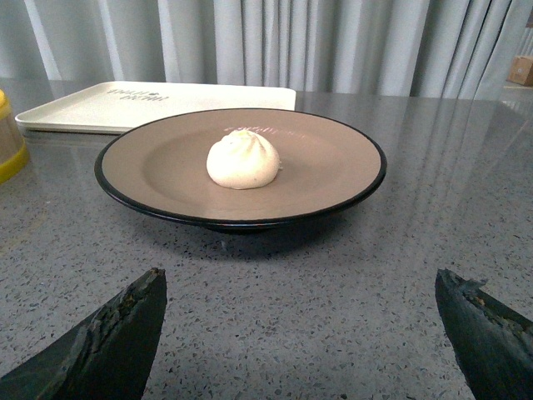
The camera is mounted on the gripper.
Aligning the TCP with the cream-white bun requires a shift to the left.
The fingertips would draw level with the cream-white bun after a forward move of 15.4 cm.
